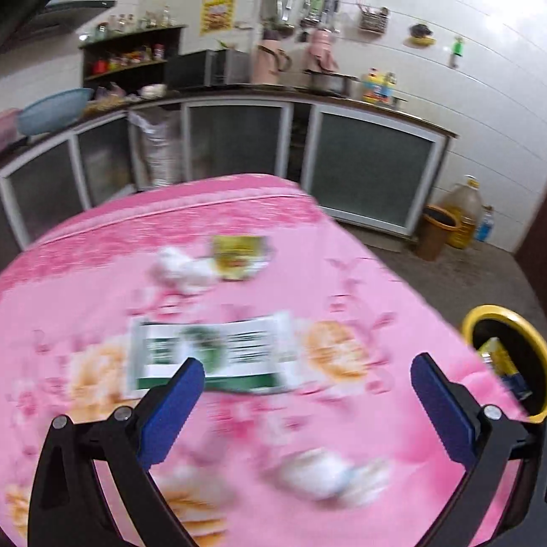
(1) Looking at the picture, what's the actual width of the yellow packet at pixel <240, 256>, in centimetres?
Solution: 6.8 centimetres
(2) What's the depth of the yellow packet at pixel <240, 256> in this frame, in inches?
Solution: 12.8 inches
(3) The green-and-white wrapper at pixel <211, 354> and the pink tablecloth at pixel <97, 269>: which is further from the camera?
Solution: the pink tablecloth
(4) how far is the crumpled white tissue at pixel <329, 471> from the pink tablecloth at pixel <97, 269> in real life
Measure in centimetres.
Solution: 39.6 centimetres
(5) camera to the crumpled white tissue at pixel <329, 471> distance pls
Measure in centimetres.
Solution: 15.0 centimetres
